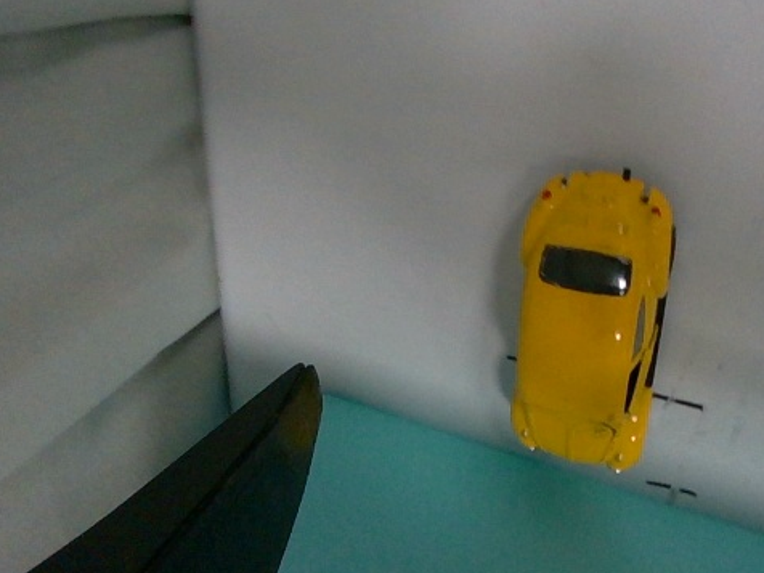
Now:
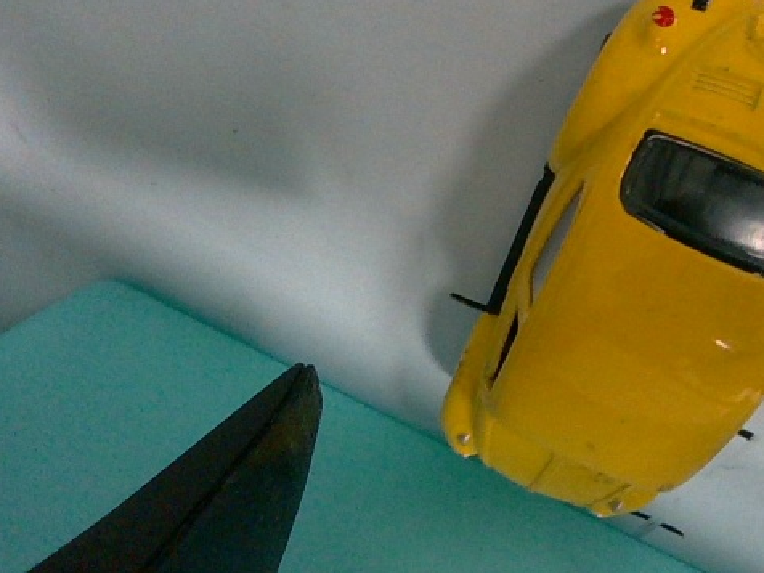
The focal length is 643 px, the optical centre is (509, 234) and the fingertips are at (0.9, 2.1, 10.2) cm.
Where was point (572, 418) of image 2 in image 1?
[551, 387]
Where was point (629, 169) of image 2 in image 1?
[541, 263]
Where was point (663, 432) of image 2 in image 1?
[593, 384]
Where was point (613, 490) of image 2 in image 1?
[608, 442]
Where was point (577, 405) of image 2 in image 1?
[550, 378]
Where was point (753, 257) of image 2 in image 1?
[600, 288]
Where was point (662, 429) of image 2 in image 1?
[592, 382]
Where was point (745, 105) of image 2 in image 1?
[582, 224]
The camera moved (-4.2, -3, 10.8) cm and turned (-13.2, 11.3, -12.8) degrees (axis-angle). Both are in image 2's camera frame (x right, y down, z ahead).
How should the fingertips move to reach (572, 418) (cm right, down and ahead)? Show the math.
Match in image 1: (551, 387)
Lens distortion: small
With the camera's turn undone = (551, 387) rotated by (13.2, -11.3, 12.8) degrees = (407, 229)
Parallax in y = 229 - 418 = -189 px
Pixels from centre = 229 - 234 = -5 px
Depth = (focal length × move down - pixels from centre × move ahead) / parallax = (643 × (-3) - (-5) × 10.8) / (-189) = (-1929 - (-54)) / (-189) = -1875 / (-189) = 9.9 cm
Right of the camera = (x - centre x) × depth / focal length = (572 - 509) × 9.9 / 643 = 1.0 cm
Down from the camera = (y - centre y) × depth / focal length = (418 - 234) × 9.9 / 643 = 2.8 cm
From the fingertips = (right, down, depth) - fingertips = (1.0, 2.8, 9.9) - (0.9, 2.1, 10.2) = (0.1, 0.7, -0.3) cm
Is that point where the fingertips would close? yes
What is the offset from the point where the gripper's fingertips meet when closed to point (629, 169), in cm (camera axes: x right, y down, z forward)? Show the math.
Match in image 1: (541, 263)
Lens distortion: small
With the camera's turn undone = (541, 263) rotated by (13.2, -11.3, 12.8) degrees = (423, 106)
Parallax in x = 423 - 629 = -206 px
Pixels from centre = 423 - 509 = -86 px
Depth = (focal length × move right - pixels from centre × move ahead) / parallax = (643 × (-4.2) - (-86) × 10.8) / (-206) = (-2700.6 - (-928.8)) / (-206) = -1771.8 / (-206) = 8.6 cm
Right of the camera = (x - centre x) × depth / focal length = (629 - 509) × 8.6 / 643 = 1.6 cm
Down from the camera = (y - centre y) × depth / focal length = (169 - 234) × 8.6 / 643 = -0.9 cm
From the fingertips = (right, down, depth) - fingertips = (1.6, -0.9, 8.6) - (0.9, 2.1, 10.2) = (0.7, -3.0, -1.6) cm
Is that point where the fingertips would close? no
